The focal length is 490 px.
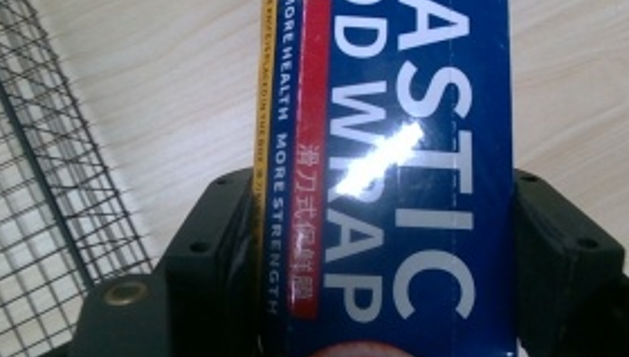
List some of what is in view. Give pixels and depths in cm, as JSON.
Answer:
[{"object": "long blue plastic wrap box", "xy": [389, 129], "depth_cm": 8.3}]

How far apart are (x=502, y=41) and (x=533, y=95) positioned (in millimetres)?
195

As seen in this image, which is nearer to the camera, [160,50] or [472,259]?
[472,259]

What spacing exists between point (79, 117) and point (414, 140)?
0.747 feet

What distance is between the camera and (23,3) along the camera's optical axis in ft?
0.857

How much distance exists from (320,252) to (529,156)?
0.715ft

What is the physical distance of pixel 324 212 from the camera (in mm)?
80

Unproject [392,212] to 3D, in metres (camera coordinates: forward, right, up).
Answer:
(0.081, 0.013, -0.006)

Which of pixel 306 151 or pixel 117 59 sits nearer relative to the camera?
pixel 306 151

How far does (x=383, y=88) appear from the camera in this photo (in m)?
0.084

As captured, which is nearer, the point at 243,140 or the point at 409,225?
the point at 409,225

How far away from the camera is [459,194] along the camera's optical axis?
0.271 ft

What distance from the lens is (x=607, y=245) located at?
6.9 centimetres

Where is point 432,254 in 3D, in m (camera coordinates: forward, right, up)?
(0.080, 0.020, -0.013)

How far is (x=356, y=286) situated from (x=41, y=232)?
0.765 feet

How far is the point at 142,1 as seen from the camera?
0.861 ft

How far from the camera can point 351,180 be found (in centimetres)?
8.1

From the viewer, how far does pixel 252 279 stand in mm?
83
